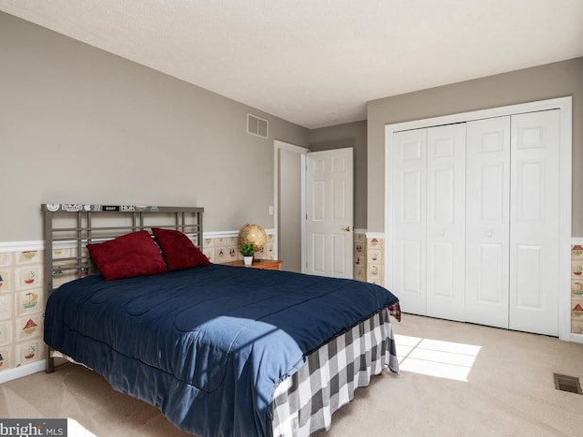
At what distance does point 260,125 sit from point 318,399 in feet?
11.8

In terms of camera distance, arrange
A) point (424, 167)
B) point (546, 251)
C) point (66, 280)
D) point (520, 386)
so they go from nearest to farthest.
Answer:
point (520, 386) → point (66, 280) → point (546, 251) → point (424, 167)

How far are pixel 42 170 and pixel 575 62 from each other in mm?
4567

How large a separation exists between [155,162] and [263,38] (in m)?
1.53

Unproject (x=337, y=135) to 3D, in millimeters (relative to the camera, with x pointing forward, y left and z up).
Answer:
(5384, -702, 1275)

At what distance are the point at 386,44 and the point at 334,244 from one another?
300cm

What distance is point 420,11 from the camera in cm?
243

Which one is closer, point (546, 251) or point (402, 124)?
point (546, 251)

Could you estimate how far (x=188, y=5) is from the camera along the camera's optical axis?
236 cm

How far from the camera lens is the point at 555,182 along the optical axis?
10.6 feet

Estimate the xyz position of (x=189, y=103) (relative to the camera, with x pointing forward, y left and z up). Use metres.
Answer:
(3.72, 1.08, 1.21)

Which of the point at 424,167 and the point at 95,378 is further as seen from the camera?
the point at 424,167

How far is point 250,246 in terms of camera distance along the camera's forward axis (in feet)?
13.1

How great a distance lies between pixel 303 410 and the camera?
1.66m

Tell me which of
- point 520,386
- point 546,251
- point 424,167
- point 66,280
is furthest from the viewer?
point 424,167

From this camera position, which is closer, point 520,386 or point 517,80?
point 520,386

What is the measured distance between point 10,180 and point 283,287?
2037 mm

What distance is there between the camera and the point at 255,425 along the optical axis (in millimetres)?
1333

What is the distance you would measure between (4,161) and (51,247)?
66cm

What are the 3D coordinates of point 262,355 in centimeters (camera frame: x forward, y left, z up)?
(141, 12, -55)

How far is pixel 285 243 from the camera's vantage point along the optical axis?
18.9 feet

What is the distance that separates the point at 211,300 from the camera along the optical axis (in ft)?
6.40

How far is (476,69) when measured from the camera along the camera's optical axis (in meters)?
3.39
